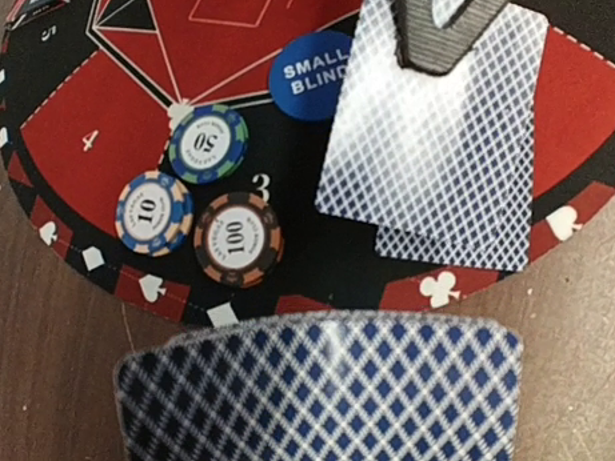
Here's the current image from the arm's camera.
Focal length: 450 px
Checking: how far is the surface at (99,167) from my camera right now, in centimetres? ~22.9 cm
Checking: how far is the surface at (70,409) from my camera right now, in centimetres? ~21.3 cm
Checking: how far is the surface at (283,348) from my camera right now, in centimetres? ~6.4 cm
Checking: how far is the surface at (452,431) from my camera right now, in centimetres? ~6.1 cm
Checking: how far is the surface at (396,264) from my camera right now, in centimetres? ~17.9 cm
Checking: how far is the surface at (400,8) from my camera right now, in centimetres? ~12.4 cm
